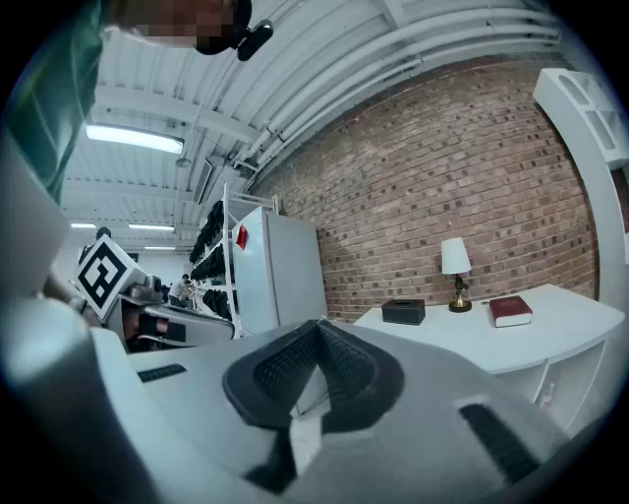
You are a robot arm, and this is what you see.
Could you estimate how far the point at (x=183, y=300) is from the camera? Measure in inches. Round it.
Maybe 135 inches.

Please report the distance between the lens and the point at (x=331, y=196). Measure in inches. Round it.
50 inches, roughly.

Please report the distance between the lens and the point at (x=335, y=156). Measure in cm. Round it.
About 122 centimetres from the camera.

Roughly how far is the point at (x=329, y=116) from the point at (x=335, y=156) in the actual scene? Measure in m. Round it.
Straight line: 0.48 metres.

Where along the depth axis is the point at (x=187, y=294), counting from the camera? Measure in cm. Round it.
About 355 centimetres from the camera.

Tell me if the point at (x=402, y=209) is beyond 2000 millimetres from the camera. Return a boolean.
false

